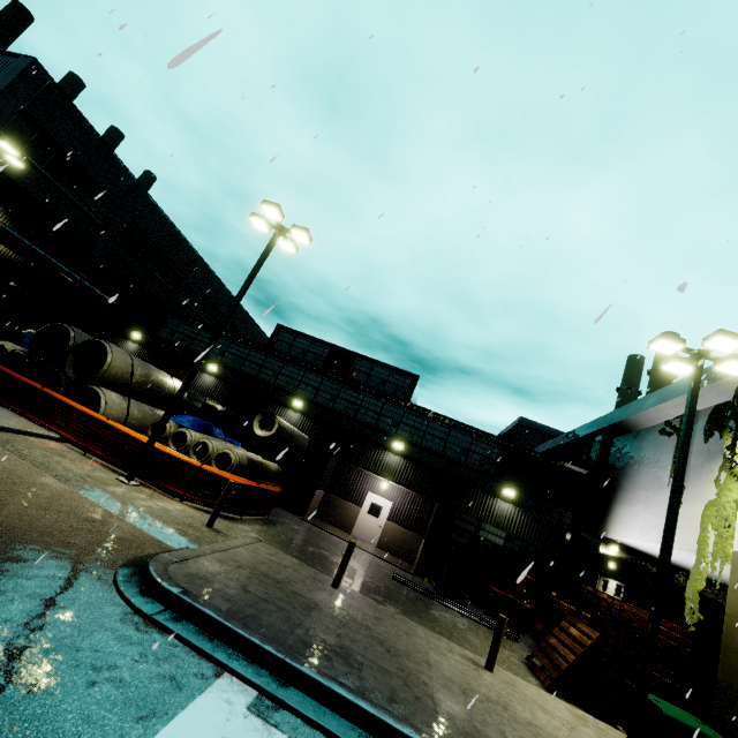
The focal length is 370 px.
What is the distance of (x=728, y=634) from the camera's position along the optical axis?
8.80 meters

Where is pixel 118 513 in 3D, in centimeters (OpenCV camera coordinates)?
(-586, 338, 862)

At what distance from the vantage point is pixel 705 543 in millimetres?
10969

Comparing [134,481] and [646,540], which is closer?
[134,481]

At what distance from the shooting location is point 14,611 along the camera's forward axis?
14.0ft

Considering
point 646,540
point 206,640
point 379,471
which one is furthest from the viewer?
point 379,471

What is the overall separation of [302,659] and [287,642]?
1.41 ft

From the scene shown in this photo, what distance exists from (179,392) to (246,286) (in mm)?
4216

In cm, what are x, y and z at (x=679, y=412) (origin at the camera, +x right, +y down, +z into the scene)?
(1198, 167, 1423)

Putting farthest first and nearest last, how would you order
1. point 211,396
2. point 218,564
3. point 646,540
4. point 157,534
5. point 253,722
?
1. point 211,396
2. point 646,540
3. point 157,534
4. point 218,564
5. point 253,722

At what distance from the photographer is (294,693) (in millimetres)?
4953

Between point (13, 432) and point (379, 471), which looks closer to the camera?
point (13, 432)

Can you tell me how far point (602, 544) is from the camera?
65.5 feet

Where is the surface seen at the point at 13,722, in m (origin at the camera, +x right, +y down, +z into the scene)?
(-2.96, 2.94, 3.07)

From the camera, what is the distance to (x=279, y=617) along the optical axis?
648cm

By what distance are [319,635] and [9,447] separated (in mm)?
9444

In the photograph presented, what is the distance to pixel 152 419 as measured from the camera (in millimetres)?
17062

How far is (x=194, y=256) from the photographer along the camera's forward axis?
3344 centimetres

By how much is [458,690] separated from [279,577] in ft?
13.8

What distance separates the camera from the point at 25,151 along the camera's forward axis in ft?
65.9

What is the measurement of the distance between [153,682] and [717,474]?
50.2ft

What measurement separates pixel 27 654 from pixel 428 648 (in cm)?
739

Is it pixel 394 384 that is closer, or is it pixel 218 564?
pixel 218 564
